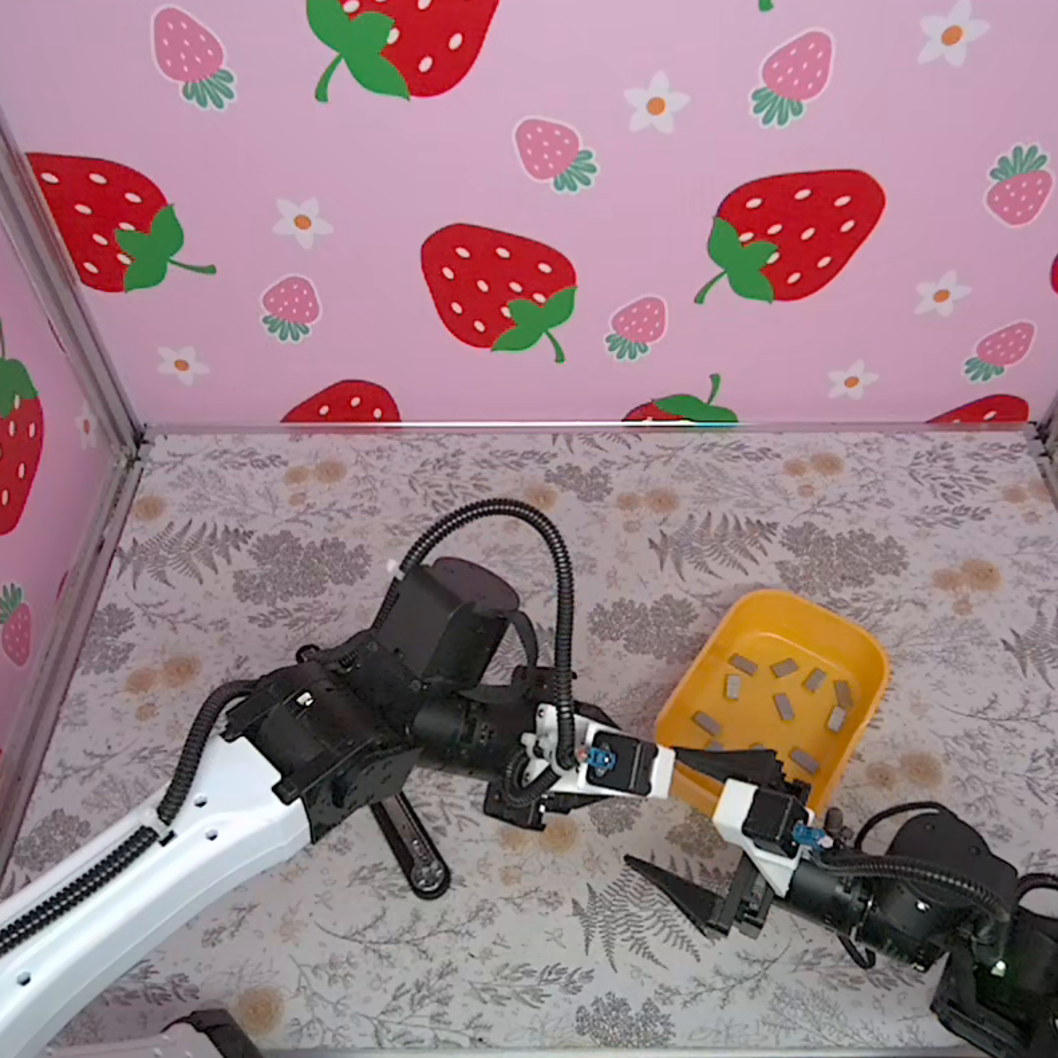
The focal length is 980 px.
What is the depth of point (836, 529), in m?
1.144
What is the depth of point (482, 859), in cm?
89.5
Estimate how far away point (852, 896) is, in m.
0.632
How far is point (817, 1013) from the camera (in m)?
0.810
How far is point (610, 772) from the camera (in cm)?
54.9
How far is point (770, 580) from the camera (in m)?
1.097
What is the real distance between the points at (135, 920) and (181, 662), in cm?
61.3
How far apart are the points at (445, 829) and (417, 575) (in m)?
0.445
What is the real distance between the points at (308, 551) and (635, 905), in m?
0.532
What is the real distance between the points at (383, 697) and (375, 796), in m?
0.054
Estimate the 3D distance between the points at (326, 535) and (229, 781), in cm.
67.0
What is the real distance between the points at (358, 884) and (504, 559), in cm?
38.8
